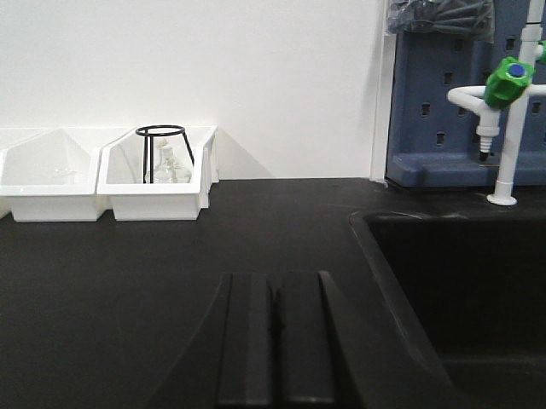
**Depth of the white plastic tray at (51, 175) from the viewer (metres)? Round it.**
0.77 m, roughly.

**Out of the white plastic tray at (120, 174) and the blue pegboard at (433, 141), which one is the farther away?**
The blue pegboard, by depth.

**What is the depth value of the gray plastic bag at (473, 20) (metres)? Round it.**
Depth: 0.69 m.

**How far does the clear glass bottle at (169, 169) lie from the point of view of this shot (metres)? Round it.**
Depth: 0.73 m.

